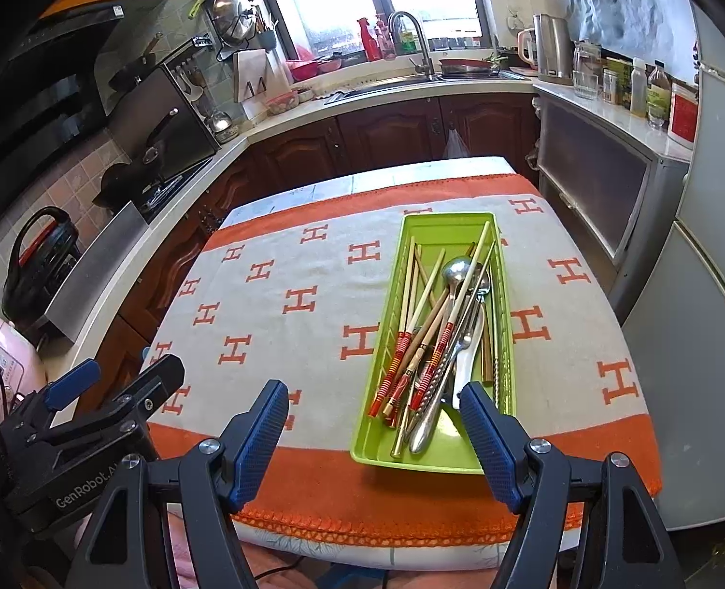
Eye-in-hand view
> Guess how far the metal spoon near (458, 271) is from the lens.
316 millimeters.
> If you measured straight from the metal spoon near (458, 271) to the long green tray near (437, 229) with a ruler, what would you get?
83 millimeters.
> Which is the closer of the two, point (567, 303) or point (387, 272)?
Point (567, 303).
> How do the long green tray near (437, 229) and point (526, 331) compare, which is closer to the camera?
Point (526, 331).
